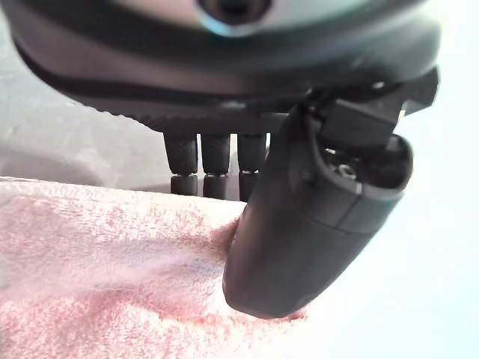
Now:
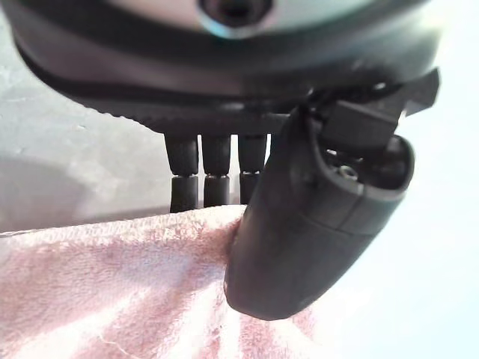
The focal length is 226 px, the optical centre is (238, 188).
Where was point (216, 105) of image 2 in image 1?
on the gripper
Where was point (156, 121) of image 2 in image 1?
on the gripper
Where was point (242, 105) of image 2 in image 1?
on the gripper
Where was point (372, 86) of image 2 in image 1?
on the gripper
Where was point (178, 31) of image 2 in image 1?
on the gripper
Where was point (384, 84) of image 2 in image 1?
on the gripper
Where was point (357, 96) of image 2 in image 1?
on the gripper
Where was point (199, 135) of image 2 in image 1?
on the gripper
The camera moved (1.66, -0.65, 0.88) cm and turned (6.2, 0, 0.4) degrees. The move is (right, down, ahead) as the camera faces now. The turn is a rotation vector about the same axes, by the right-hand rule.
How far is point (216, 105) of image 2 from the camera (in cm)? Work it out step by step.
In image 1: it moves with the camera, so can't triangulate
Depth ≈ 5.8 cm
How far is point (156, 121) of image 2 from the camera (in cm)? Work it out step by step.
In image 1: it moves with the camera, so can't triangulate
Depth ≈ 5.4 cm
